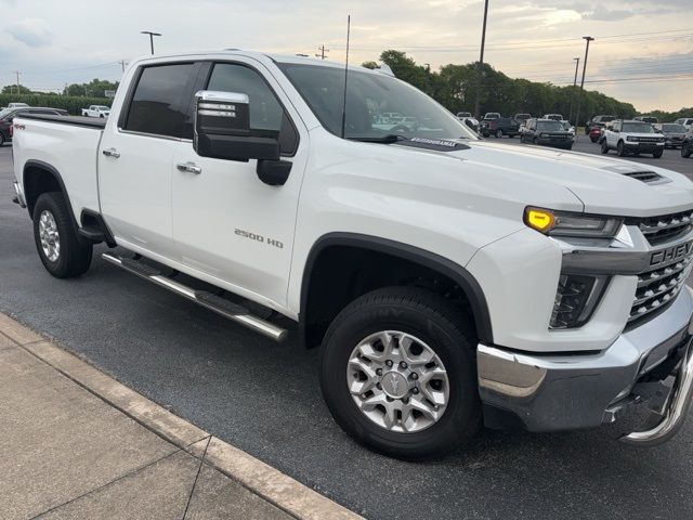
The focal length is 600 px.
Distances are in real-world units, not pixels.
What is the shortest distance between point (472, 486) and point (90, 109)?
6261cm

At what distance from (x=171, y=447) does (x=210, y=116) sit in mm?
1612

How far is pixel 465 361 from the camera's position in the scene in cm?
260

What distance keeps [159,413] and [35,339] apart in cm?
155

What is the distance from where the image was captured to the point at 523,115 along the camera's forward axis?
68.8 meters

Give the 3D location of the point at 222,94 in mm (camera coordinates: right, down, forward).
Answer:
(-585, -779, 2844)

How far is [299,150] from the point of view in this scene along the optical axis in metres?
3.17

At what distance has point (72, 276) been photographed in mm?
5707

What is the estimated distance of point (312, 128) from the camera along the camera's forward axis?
3188mm

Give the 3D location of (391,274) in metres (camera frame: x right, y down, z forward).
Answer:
(0.24, 0.08, 3.19)

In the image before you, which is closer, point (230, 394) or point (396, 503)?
point (396, 503)

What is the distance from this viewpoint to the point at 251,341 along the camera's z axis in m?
4.46

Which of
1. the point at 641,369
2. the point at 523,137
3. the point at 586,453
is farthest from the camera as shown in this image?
the point at 523,137

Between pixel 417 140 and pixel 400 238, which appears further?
pixel 417 140

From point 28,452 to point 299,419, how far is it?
1.34 metres

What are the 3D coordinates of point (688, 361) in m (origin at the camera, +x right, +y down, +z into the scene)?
(1.44, 0.43, 2.55)

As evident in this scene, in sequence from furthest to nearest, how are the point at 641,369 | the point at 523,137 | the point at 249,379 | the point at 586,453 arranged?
the point at 523,137, the point at 249,379, the point at 586,453, the point at 641,369

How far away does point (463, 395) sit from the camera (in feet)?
8.66

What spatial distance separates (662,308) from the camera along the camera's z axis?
9.37ft

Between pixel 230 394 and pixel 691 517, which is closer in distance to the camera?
pixel 691 517

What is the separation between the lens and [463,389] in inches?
104

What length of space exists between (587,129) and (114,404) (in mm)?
69860

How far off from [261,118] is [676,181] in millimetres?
2242
